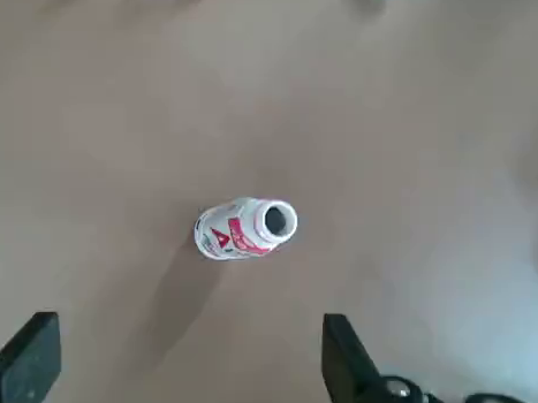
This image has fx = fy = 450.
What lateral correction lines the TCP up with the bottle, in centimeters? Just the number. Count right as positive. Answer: 3.0
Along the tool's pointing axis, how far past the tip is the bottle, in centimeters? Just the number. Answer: 26.8
